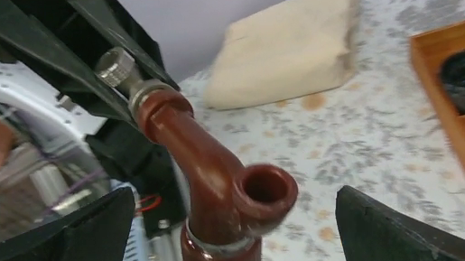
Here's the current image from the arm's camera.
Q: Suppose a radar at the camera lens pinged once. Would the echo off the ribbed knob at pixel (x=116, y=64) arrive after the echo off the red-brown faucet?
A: yes
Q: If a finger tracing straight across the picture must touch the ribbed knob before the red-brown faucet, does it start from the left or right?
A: left
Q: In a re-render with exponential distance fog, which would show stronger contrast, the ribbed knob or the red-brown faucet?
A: the red-brown faucet
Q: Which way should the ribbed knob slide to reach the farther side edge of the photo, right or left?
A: right
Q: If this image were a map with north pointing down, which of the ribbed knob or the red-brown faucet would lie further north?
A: the red-brown faucet
